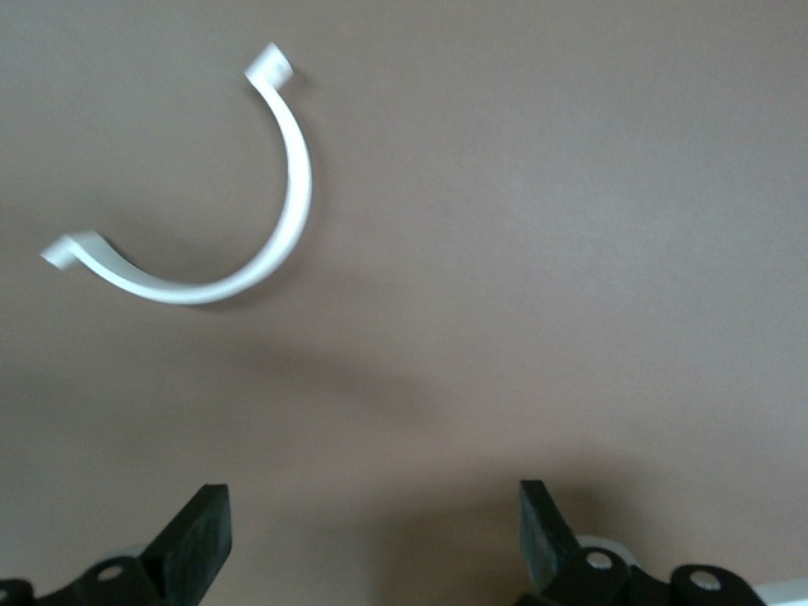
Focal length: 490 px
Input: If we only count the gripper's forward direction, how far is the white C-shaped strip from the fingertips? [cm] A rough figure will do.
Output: About 15 centimeters
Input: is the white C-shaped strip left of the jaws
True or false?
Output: True
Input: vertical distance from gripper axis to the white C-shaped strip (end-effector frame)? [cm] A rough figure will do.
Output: 19 centimeters up
